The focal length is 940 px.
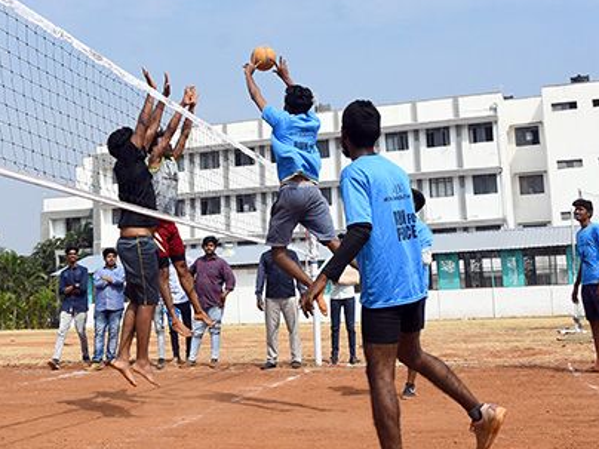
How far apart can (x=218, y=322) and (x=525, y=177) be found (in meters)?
45.6

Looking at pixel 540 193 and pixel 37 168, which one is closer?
pixel 37 168

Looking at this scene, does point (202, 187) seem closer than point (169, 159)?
No

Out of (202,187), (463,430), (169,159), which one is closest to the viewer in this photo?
(463,430)

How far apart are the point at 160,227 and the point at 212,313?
18.1 ft

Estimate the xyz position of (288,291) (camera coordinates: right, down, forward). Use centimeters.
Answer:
(-16, 90, 1288)

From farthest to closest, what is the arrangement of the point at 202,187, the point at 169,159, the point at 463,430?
1. the point at 202,187
2. the point at 169,159
3. the point at 463,430

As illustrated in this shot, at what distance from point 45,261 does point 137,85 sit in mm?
52639

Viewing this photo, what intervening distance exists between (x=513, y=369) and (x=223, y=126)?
49.1 meters

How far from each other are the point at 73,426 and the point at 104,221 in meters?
52.0

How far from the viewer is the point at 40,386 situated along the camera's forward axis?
11.2 meters

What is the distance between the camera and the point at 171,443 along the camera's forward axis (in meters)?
6.37

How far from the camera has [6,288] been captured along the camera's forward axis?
5267 cm

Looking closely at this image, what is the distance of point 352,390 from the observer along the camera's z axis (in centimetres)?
957

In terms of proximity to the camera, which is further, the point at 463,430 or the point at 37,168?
the point at 37,168

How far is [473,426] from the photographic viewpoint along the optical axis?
5357mm

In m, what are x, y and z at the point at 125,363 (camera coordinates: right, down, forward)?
(-1.35, 1.07, 7.29)

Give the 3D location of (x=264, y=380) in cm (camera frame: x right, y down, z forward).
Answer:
(-42, 182, 1122)

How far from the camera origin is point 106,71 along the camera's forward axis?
870 cm

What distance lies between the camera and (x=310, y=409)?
8.18 m

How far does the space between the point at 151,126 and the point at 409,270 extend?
354cm

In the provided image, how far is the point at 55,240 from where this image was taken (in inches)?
2429

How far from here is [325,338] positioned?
23137mm
